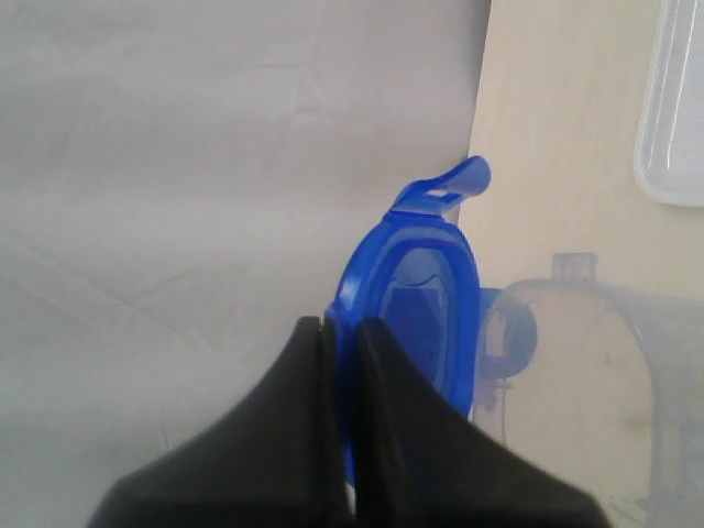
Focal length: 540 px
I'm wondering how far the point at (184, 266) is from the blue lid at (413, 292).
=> 370 millimetres
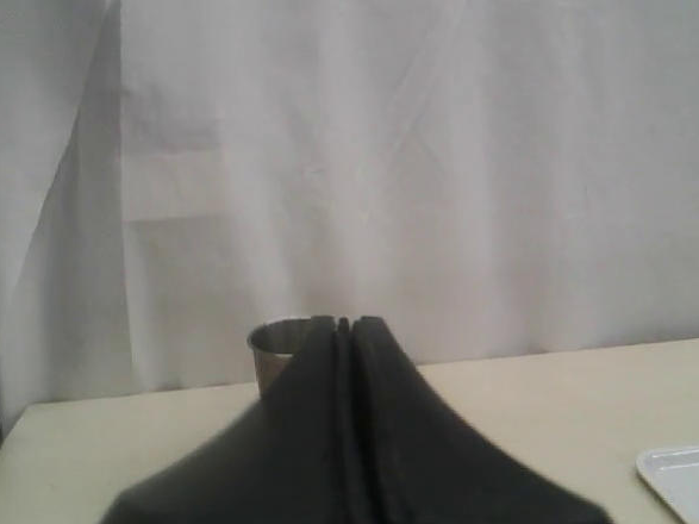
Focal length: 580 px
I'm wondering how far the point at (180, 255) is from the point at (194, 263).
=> 18 millimetres
